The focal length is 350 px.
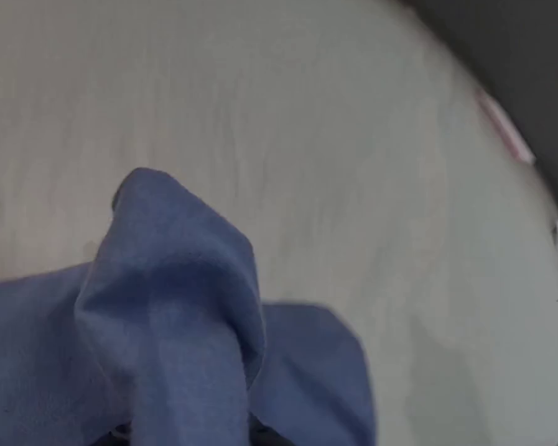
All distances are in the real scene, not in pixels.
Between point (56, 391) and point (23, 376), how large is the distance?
1.7cm

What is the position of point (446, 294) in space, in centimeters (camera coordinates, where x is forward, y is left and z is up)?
(30.5, -15.7, -6.1)

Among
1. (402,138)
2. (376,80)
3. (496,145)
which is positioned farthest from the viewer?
(496,145)

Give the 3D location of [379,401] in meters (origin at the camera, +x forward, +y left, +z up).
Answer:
(0.209, -0.071, -0.114)

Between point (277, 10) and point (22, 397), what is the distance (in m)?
0.524

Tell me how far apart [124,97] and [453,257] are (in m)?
0.334

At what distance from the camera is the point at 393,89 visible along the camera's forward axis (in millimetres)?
487

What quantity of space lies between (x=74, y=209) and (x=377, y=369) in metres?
0.215

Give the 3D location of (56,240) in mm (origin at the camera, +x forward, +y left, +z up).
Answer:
(156, 113, -7)

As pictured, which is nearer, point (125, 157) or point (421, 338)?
point (125, 157)

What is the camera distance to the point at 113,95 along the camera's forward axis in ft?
0.740

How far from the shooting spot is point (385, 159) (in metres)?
0.359

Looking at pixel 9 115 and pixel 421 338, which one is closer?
pixel 9 115

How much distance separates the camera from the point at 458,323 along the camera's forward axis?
0.296 meters

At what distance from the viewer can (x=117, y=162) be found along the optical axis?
199mm

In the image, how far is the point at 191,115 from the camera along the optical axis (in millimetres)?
251

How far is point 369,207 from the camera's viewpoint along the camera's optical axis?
0.985 feet

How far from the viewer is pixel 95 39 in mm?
248

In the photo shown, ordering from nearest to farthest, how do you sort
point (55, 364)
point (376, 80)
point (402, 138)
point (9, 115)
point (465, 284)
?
point (55, 364) → point (9, 115) → point (465, 284) → point (402, 138) → point (376, 80)

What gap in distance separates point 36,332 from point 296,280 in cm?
15.3

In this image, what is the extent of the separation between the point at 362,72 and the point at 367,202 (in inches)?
9.68

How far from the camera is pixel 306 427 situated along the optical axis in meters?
0.163
